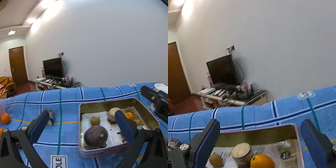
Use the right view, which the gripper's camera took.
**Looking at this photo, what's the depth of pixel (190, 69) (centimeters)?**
Approx. 361.5 centimeters.

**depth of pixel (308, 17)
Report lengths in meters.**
Approx. 0.933 meters.

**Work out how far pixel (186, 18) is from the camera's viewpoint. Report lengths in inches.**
Approx. 109.6 inches.

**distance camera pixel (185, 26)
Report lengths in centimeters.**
Approx. 295.3 centimeters.

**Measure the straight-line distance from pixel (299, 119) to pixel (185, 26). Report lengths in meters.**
Approx. 3.719 meters.

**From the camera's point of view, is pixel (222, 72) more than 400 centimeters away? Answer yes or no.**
No.

